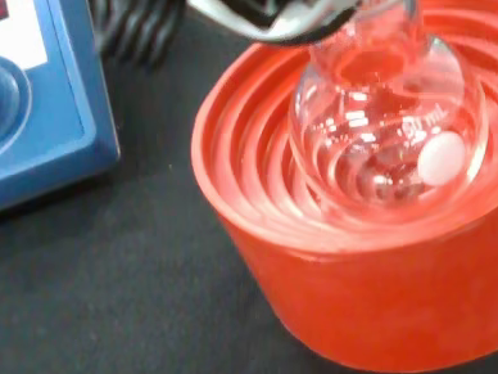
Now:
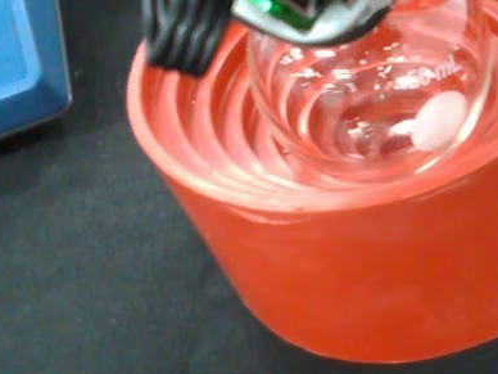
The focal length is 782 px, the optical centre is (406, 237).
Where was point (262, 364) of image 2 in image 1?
out of view
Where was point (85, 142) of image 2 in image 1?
[132, 189]
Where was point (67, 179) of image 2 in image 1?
[119, 222]
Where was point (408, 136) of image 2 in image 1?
[420, 183]
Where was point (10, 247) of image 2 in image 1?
[74, 283]
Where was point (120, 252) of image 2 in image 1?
[172, 285]
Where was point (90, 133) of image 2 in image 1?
[136, 181]
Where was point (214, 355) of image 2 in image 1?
[262, 370]
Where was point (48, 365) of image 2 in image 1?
out of view
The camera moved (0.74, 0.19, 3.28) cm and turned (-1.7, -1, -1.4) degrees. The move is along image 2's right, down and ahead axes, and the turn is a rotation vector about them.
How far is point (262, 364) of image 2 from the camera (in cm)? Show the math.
In image 1: out of view, so can't triangulate
Estimated depth ≈ 16.7 cm
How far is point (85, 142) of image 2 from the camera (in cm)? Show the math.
In image 1: (132, 189)
Lens distortion: small
Corrected for the turn = (132, 189) rotated by (1.7, 1, 1.4) degrees = (148, 160)
Shift in x = 148 − 85 = 63 px
Pixels from centre = 148 − 406 = -258 px
Depth = (focal length × move right − pixels from centre × move ahead) ÷ shift = (782 × 0.74 − (-258) × 3.28) ÷ 63 = (578.68 − (-846.24)) ÷ 63 = 1424.92 ÷ 63 = 22.6 cm
